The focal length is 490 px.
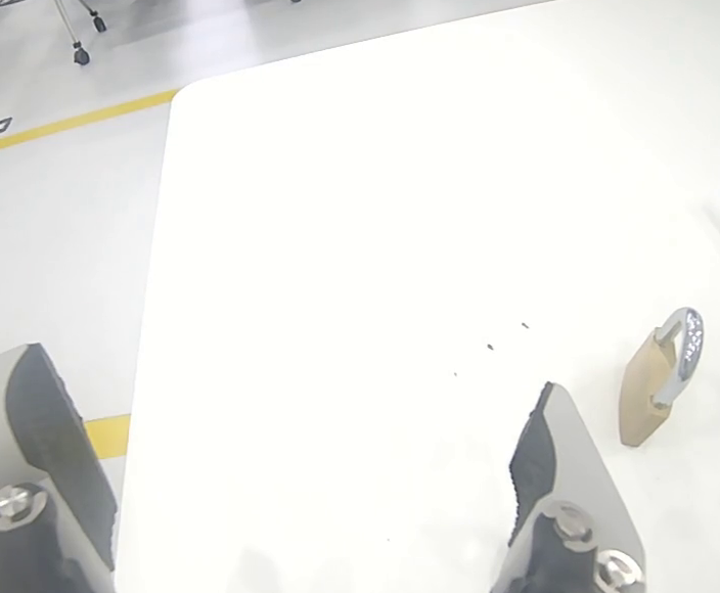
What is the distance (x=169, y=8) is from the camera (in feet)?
8.98

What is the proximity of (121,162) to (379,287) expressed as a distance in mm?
1882

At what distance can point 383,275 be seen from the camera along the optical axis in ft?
1.01

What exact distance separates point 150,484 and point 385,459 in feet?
0.40

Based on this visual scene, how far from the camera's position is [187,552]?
0.703 feet

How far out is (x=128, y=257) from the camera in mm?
1498

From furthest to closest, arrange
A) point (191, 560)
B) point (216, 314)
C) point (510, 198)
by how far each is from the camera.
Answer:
point (510, 198)
point (216, 314)
point (191, 560)

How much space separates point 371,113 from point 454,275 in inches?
7.22

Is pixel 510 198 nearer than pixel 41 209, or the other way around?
pixel 510 198

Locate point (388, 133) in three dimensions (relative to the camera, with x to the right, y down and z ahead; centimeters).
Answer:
(2.1, -12.4, 39.7)

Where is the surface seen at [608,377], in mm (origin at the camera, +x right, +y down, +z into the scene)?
(123, 40, 250)

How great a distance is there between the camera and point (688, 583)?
7.54 inches

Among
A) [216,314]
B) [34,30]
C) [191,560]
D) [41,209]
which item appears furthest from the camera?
[34,30]

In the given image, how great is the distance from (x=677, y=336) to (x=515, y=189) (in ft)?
0.53

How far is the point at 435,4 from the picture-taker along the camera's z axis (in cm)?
218.0

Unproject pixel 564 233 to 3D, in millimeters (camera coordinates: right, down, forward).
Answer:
(121, -37, 312)

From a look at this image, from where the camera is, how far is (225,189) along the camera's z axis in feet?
1.24

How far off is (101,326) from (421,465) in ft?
4.38

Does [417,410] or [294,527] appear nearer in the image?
[294,527]

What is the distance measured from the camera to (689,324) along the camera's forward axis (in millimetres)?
202

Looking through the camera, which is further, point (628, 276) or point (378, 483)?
point (628, 276)

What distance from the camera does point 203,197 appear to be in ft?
1.23

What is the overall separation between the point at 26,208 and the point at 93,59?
3.830ft
